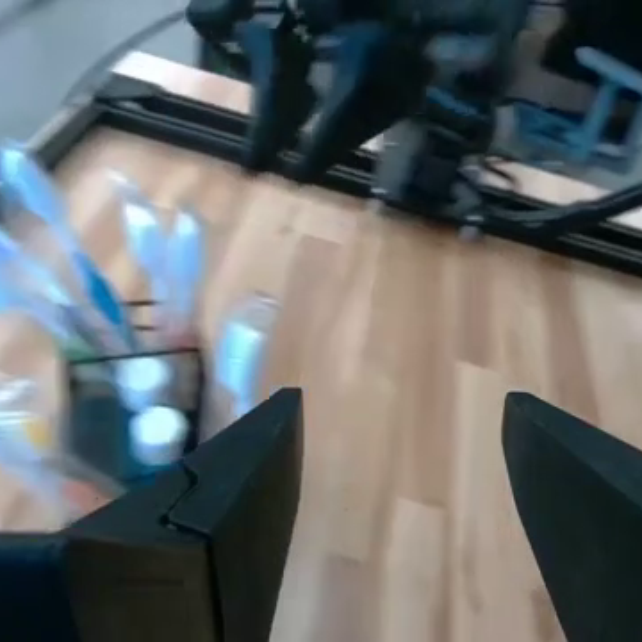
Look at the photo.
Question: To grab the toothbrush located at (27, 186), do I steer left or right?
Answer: left

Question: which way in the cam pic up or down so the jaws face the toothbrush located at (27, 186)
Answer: up

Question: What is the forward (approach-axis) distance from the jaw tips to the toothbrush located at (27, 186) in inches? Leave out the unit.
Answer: 6

